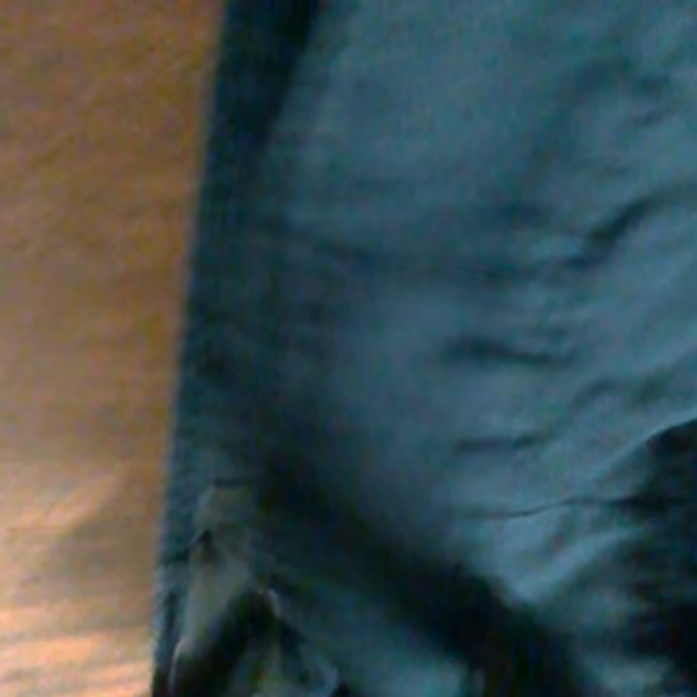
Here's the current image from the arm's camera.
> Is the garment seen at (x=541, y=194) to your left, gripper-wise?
No.
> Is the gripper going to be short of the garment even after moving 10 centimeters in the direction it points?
No.
